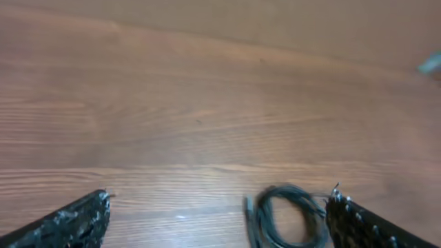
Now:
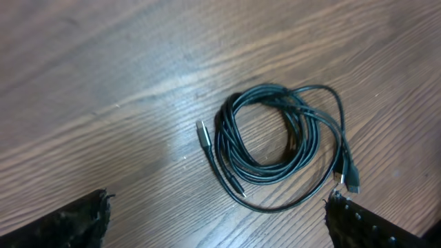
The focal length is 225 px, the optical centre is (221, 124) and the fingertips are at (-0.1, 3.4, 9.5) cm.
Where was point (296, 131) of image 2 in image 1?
[312, 228]
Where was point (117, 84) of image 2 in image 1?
[207, 155]
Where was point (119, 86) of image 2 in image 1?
[208, 157]
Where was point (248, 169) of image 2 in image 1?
[277, 241]
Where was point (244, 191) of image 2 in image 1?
out of view
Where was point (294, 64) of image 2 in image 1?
[313, 185]
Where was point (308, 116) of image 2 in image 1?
[321, 218]
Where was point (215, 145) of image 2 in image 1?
[254, 215]
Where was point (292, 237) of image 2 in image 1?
out of view
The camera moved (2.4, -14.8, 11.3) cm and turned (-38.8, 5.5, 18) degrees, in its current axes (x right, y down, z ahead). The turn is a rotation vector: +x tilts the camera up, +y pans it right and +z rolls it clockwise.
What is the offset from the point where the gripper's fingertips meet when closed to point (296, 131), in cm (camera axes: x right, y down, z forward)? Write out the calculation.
Same point in image 1: (312, 228)
Lens distortion: small
Without the rotation = (312, 228) rotated by (38.8, -5.5, -18) degrees = (287, 42)
Shift in y = 42 - 131 = -89 px
Pixels from centre = 42 - 124 = -82 px
Depth = (focal length * move down - pixels from centre * move ahead) / shift = (225 * (-14.8) - (-82) * 11.3) / (-89) = (-3330 - (-926.6)) / (-89) = -2403.4 / (-89) = 27.0 cm
Right of the camera = (x - centre x) * depth / focal length = (296 - 221) * 27.0 / 225 = 9.0 cm
Down from the camera = (y - centre y) * depth / focal length = (131 - 124) * 27.0 / 225 = 0.8 cm
Offset = (right, down, depth) - fingertips = (9.0, 0.8, 27.0) - (-0.1, 3.4, 9.5) = (9.1, -2.6, 17.5) cm
If I closed now, would that point be between the fingertips? no
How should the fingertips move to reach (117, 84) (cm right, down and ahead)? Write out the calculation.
Same point in image 1: (207, 155)
Lens distortion: small
Without the rotation = (207, 155) rotated by (38.8, -5.5, -18) degrees = (166, -1)
Shift in y = -1 - 84 = -85 px
Pixels from centre = -1 - 124 = -125 px
Depth = (focal length * move down - pixels from centre * move ahead) / shift = (225 * (-14.8) - (-125) * 11.3) / (-85) = (-3330 - (-1412.5)) / (-85) = -1917.5 / (-85) = 22.6 cm
Right of the camera = (x - centre x) * depth / focal length = (117 - 221) * 22.6 / 225 = -10.4 cm
Down from the camera = (y - centre y) * depth / focal length = (84 - 124) * 22.6 / 225 = -4.0 cm
Offset = (right, down, depth) - fingertips = (-10.4, -4.0, 22.6) - (-0.1, 3.4, 9.5) = (-10.3, -7.4, 13.1) cm
If I closed now, would that point be between the fingertips? no
